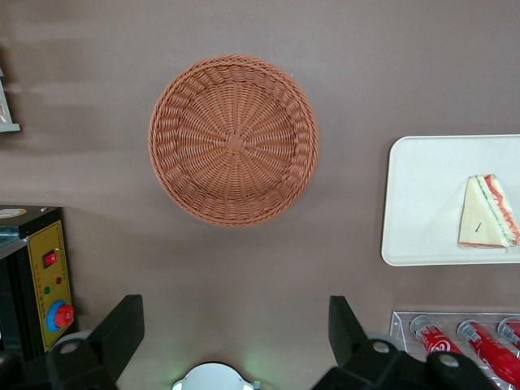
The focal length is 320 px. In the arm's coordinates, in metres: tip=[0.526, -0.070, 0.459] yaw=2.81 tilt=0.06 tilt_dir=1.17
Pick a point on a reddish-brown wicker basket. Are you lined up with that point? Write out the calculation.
Reddish-brown wicker basket: at (233, 140)
Where the gripper would land: (255, 174)
Gap right in the picture ≈ -0.038 m
Gap up in the picture ≈ 0.064 m
Picture right, in the arm's axes = (cos(yaw), sin(yaw)) = (cos(2.81), sin(2.81)) = (-0.946, 0.326)
Picture up, in the arm's axes = (-sin(yaw), cos(yaw)) = (-0.326, -0.946)
Move = gap right × picture right + gap up × picture up = -0.038 × (-0.946, 0.326) + 0.064 × (-0.326, -0.946) = (0.015, -0.073) m
New position = tip + move = (0.526, -0.070) + (0.015, -0.073) = (0.541, -0.143) m
Length of the move = √(0.015² + (-0.073)²) = 0.075 m
Lined up (within 0.02 m)? 0.075 ≥ 0.02, so no
